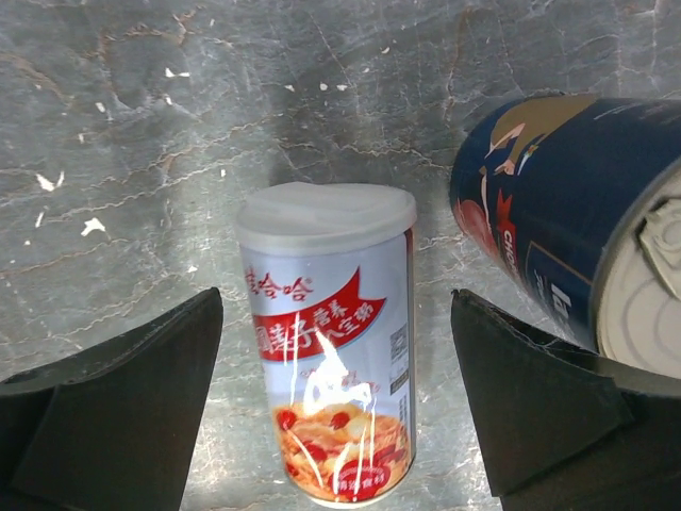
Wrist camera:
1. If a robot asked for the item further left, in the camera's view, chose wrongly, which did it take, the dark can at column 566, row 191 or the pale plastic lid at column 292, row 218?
the dark can
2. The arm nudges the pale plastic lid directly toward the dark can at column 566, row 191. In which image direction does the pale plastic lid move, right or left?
right
